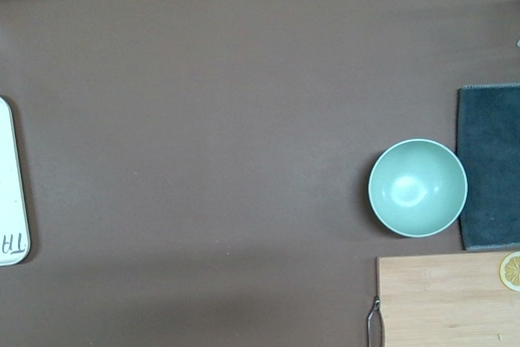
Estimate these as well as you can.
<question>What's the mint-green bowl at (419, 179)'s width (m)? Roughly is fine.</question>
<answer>About 0.13 m.</answer>
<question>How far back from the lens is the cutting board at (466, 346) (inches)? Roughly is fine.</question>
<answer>About 22 in.</answer>
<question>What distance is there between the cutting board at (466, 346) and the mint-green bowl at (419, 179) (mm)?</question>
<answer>About 256 mm.</answer>
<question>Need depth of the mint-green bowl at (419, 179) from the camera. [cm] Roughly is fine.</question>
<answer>About 56 cm.</answer>
